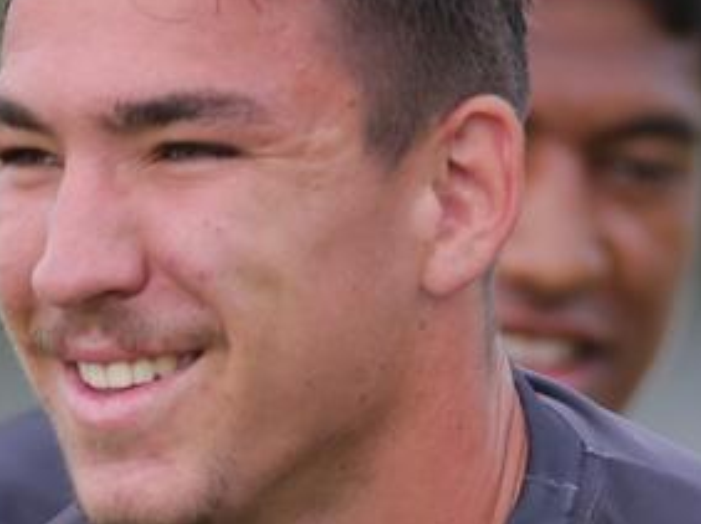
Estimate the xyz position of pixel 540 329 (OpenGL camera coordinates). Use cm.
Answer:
(30, -11, -1026)

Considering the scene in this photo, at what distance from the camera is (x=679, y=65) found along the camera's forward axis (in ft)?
34.9

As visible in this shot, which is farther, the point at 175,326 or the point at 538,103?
the point at 538,103

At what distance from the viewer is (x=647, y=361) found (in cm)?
1067

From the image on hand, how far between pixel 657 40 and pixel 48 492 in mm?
2114

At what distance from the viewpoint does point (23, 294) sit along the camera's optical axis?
674 centimetres

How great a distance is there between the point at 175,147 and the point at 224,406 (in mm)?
273

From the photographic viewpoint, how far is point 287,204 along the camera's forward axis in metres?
6.59

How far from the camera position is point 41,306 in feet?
21.9

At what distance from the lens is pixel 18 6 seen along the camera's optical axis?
22.8 feet

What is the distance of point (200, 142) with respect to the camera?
258 inches

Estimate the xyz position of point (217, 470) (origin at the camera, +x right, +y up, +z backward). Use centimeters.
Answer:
(-14, -22, -664)

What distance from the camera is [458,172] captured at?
22.9 ft

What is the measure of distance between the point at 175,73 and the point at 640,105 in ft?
12.3

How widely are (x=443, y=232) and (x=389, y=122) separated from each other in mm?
191

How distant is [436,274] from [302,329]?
11.1 inches

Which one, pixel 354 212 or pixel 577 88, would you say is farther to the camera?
pixel 577 88

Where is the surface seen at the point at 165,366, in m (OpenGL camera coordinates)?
(-0.19, -0.11, -6.61)

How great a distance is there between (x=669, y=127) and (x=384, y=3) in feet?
12.0

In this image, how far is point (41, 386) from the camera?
6826 mm

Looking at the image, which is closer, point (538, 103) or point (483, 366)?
point (483, 366)
